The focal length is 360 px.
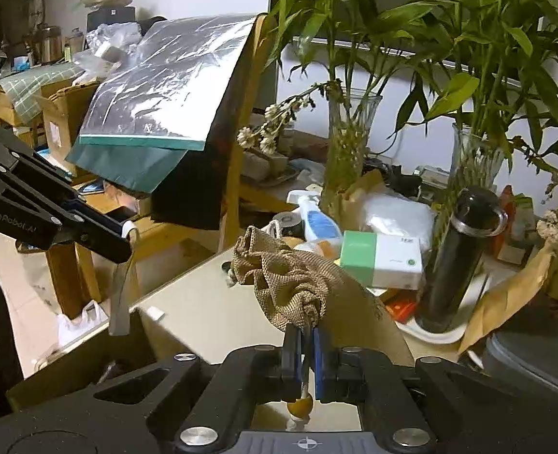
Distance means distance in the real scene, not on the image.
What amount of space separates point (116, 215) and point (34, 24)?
3.352m

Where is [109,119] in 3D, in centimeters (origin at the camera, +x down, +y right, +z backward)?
(-29.3, -46.4, -88.2)

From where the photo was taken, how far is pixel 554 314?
1.639ft

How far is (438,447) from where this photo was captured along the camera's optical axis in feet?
0.161

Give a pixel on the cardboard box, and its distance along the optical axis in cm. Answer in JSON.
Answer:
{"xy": [84, 360], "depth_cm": 28.3}

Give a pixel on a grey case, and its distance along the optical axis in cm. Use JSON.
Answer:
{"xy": [542, 360], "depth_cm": 36.9}

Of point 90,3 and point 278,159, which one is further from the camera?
point 90,3

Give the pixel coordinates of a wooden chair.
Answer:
(238, 142)

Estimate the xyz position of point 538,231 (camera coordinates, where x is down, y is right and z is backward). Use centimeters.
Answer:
(0.1, 35.8, -40.8)

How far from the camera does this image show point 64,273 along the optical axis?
102.4cm

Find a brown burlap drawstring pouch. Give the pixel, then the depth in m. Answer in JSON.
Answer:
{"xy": [285, 278], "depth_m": 0.141}

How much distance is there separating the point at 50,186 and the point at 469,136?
0.555m

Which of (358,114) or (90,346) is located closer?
(90,346)

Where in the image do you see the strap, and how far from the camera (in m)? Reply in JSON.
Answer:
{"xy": [121, 297], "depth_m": 0.253}

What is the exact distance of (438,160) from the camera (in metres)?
1.101

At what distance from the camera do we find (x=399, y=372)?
0.264 feet

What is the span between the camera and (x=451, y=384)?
0.069 m

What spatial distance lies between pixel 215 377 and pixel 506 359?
0.470m

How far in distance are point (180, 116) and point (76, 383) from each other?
25.87 inches

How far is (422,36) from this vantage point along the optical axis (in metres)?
0.459

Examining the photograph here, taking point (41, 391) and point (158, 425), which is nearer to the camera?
point (158, 425)

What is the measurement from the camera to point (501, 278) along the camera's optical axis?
0.640 m
